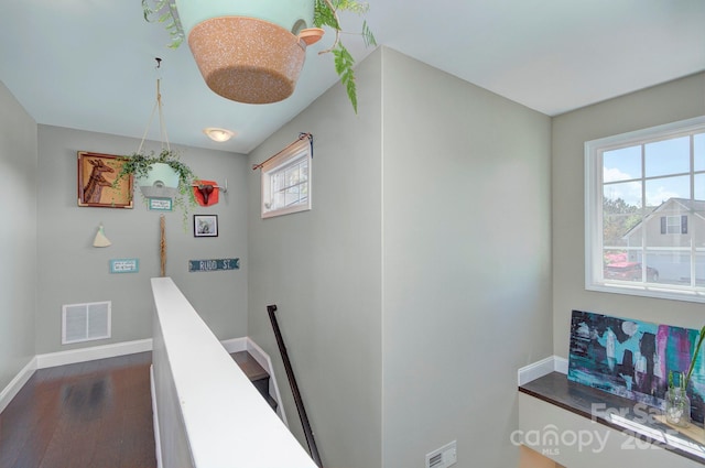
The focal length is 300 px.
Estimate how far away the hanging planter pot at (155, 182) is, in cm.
209.2
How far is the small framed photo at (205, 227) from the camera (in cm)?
369.3
